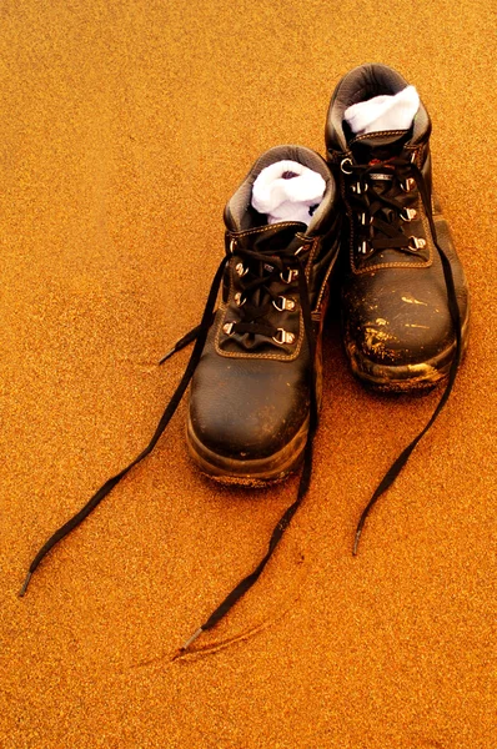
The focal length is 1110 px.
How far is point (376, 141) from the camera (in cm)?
102.7
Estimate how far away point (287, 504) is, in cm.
98.8
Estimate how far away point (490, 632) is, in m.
0.912
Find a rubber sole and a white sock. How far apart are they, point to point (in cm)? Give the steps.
Rubber sole: pixel (406, 371), depth ≈ 100.1 cm
White sock: pixel (287, 191), depth ≈ 101.4 cm
Offset across the image ≈ 19.6 cm
Depth offset = 101.4 − 100.1 = 1.3 cm
Distance = √(offset across the image² + depth offset²) = √(19.6² + 1.3²) = 19.6 cm
